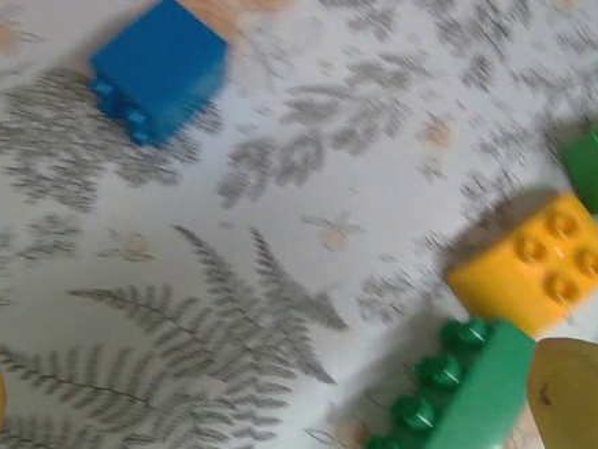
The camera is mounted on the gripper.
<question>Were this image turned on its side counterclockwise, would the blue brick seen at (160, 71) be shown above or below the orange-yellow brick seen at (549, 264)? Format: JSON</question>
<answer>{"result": "below"}</answer>
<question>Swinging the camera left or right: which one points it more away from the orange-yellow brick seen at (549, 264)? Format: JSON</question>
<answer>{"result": "left"}</answer>
